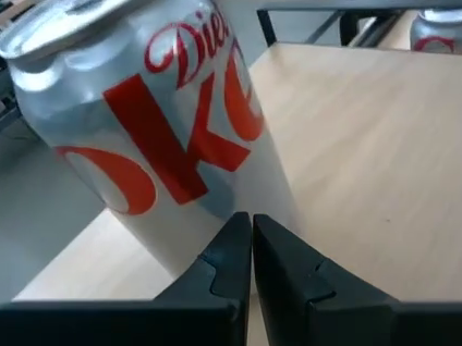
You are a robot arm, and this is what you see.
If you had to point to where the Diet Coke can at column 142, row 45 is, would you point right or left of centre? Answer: left
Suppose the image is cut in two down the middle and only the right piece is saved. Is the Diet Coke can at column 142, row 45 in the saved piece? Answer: no
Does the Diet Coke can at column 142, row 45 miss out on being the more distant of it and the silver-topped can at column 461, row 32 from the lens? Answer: yes
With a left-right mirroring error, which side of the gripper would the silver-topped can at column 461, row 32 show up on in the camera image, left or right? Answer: left
